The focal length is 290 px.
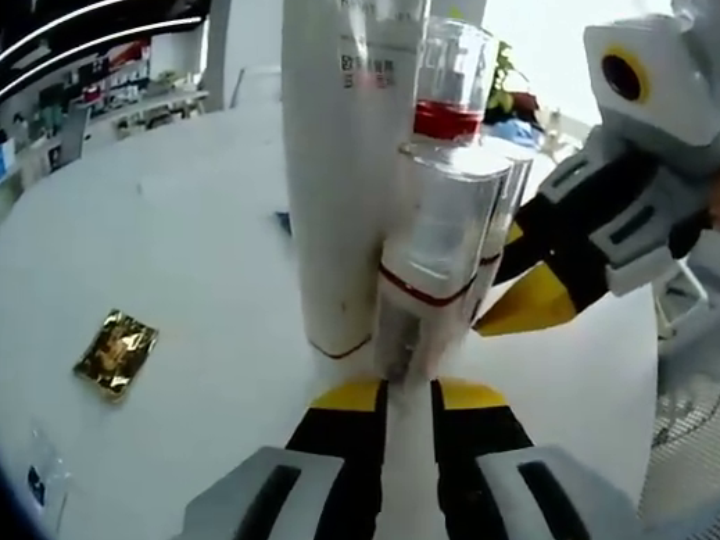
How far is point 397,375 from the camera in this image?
116 mm

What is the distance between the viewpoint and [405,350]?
105 mm

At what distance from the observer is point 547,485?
4.3 centimetres

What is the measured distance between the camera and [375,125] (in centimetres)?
7.3

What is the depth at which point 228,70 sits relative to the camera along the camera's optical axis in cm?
182.9

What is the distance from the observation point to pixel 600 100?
0.089m

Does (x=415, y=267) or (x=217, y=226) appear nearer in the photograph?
(x=415, y=267)

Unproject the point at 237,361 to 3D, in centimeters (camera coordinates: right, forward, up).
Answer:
(-7.0, 15.2, -5.2)

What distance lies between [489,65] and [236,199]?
28.5 centimetres

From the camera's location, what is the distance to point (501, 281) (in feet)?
0.495

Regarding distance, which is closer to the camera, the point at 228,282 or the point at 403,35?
the point at 403,35

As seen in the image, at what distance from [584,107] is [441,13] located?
4.452 feet

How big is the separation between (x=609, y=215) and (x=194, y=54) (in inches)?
212.90

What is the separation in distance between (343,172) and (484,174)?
0.121 ft

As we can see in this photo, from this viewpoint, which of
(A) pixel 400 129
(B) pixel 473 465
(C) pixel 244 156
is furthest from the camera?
(C) pixel 244 156

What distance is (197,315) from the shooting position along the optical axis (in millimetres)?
175

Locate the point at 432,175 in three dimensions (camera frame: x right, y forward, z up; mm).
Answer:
(18, 69, 24)

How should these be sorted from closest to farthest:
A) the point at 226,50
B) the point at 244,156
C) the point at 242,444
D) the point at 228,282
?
the point at 242,444 → the point at 228,282 → the point at 244,156 → the point at 226,50

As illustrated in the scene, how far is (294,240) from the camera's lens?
0.096 metres

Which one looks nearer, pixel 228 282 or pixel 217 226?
pixel 228 282

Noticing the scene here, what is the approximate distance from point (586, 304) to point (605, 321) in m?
0.142

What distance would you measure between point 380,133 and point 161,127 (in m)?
0.956

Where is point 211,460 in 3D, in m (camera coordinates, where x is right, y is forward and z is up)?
(-0.074, 0.106, -0.090)
